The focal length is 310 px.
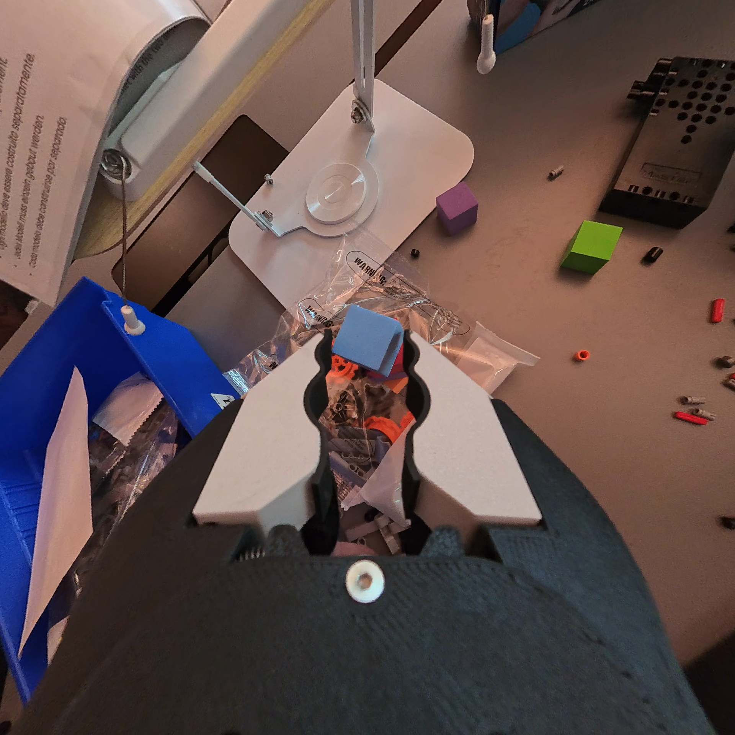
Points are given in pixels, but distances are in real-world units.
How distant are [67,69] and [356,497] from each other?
258 mm

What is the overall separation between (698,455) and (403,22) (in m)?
0.463

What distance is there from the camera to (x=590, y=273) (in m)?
0.236

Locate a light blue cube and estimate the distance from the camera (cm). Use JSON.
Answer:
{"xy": [364, 341], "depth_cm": 14.4}

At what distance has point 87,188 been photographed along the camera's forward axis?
5.16 inches

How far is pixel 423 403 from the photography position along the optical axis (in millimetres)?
95

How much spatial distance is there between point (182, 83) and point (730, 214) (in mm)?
345

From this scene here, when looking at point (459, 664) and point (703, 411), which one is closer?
point (459, 664)

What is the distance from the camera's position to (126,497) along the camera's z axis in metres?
0.205

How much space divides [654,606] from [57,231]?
0.233 meters

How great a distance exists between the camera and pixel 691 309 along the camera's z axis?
0.711ft

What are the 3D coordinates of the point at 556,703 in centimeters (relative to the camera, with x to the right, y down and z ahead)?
(2.3, 4.1, 3.8)

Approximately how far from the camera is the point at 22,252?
0.150 meters

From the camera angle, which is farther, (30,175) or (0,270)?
(0,270)

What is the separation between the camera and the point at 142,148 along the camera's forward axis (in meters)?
0.134

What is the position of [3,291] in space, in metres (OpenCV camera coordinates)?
(-1.805, -0.377, 1.528)

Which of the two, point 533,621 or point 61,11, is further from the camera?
point 61,11

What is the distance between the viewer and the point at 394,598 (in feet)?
0.155
